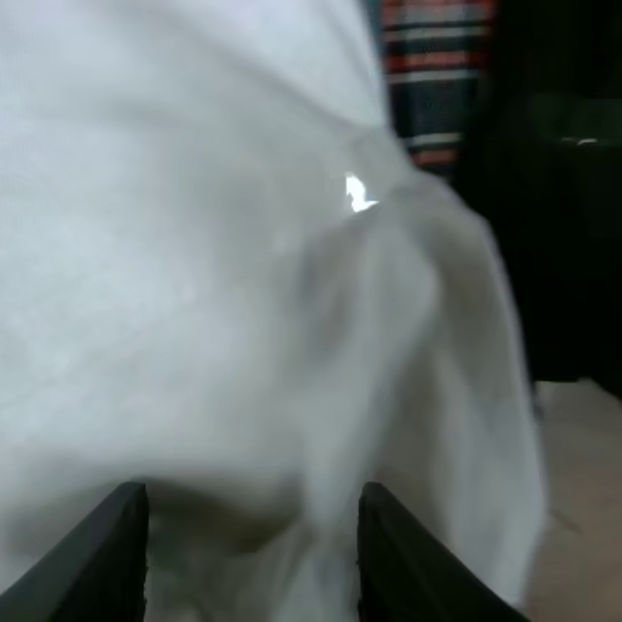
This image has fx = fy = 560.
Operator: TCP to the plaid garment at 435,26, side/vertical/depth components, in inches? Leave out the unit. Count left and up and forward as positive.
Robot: -2.5, 3.0, 6.0
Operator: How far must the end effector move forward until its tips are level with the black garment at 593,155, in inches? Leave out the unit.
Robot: 3.7
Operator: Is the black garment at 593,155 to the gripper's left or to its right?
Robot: right
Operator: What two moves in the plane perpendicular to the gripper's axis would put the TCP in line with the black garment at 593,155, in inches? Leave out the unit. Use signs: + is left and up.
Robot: -3.8, 1.6
